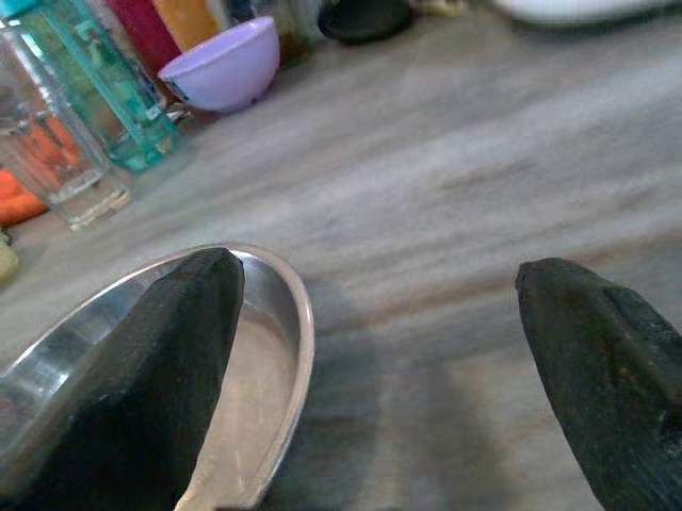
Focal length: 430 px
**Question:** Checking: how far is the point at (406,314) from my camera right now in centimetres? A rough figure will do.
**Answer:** 15 cm

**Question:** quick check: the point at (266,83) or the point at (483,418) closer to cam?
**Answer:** The point at (483,418)

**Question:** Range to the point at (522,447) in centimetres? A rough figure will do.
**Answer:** 10 cm

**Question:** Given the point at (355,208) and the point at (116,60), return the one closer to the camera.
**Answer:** The point at (355,208)

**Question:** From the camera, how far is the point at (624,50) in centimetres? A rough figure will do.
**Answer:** 22 cm

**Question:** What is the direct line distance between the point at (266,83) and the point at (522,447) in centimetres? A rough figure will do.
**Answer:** 41 cm

